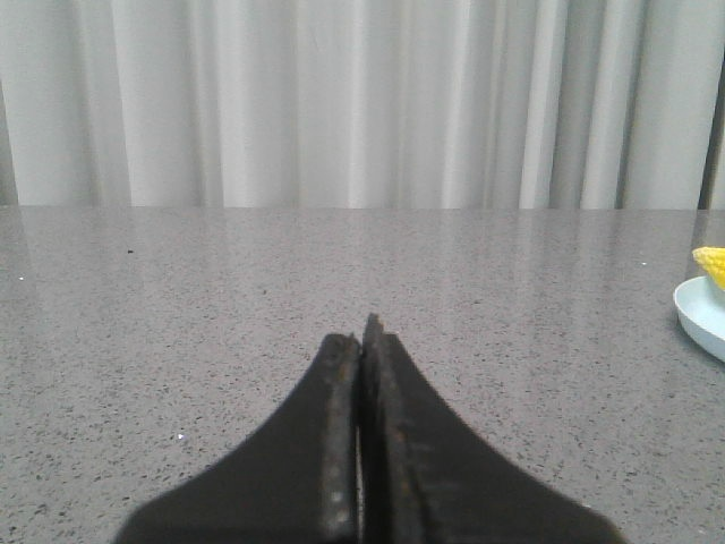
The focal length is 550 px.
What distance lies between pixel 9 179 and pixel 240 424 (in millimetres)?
653

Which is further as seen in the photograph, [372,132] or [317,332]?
[372,132]

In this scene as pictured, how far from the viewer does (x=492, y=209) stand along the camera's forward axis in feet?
2.561

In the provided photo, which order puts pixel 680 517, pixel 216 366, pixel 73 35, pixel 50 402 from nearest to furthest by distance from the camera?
pixel 680 517 → pixel 50 402 → pixel 216 366 → pixel 73 35

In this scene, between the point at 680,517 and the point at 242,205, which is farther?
the point at 242,205

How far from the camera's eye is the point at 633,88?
2.507ft

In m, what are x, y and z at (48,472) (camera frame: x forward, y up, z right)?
(0.257, -0.103, -0.145)

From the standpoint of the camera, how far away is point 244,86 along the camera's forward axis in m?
0.720

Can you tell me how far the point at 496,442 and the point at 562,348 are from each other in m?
0.121

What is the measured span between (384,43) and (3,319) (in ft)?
1.727

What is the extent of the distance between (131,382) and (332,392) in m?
0.278

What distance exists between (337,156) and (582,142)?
1.123ft

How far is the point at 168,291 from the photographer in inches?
18.49

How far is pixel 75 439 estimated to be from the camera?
0.280m

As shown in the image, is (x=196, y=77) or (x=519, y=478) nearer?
(x=519, y=478)

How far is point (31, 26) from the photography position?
2.323ft

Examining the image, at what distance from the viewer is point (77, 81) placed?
744 millimetres

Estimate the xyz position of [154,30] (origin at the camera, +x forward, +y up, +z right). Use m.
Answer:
(0.712, 0.276, -0.266)

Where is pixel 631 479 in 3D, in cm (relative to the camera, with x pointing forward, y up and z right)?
(25.3, -10.5, 12.1)

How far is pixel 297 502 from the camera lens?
60 mm

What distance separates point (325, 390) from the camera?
0.094m

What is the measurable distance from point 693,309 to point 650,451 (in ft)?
0.623

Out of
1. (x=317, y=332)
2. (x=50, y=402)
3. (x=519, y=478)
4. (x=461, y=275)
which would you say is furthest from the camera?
(x=461, y=275)
